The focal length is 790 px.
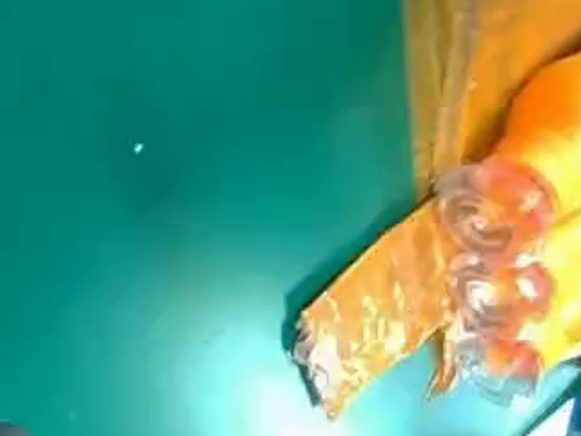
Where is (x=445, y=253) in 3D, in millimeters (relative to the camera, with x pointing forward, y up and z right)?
(513, -23, 92)

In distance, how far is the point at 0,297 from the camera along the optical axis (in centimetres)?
29.2

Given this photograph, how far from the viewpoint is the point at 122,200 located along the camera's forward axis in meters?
0.315

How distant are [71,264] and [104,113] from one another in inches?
2.54

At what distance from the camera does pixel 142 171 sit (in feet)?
1.038

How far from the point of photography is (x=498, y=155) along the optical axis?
0.462m

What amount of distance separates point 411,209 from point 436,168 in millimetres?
28

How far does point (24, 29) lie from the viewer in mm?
250

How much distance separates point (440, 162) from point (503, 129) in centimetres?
5.4

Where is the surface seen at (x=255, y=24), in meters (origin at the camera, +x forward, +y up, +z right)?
(0.323, 0.076, -0.016)

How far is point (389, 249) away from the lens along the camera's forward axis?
0.474 m

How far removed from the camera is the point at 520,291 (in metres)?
0.487

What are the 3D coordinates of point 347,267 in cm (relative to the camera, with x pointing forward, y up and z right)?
(46.2, -2.9, 3.0)

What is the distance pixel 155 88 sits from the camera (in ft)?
0.986

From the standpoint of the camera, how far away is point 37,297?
30.6cm
